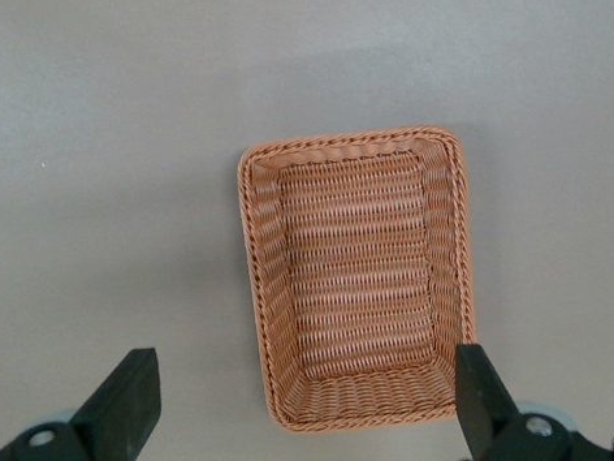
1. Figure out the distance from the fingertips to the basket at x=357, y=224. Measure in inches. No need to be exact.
Roughly 17 in.
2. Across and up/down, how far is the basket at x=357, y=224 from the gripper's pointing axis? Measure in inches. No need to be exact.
Right 1 in, then down 2 in.
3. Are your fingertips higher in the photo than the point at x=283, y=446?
Yes.
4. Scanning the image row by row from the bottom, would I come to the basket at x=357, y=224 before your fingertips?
No.
